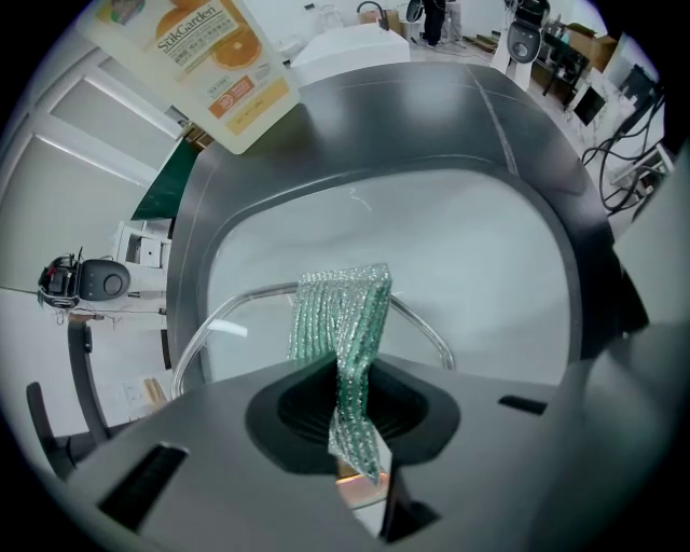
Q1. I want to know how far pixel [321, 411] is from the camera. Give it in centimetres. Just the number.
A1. 7.7

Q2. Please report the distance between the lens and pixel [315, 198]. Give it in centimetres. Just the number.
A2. 11.5

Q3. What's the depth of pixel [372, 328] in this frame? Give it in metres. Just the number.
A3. 0.095

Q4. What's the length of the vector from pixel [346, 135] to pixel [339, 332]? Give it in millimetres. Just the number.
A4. 146

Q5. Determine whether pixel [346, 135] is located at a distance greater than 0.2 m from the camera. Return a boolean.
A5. False

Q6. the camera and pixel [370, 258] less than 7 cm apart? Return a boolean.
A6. False

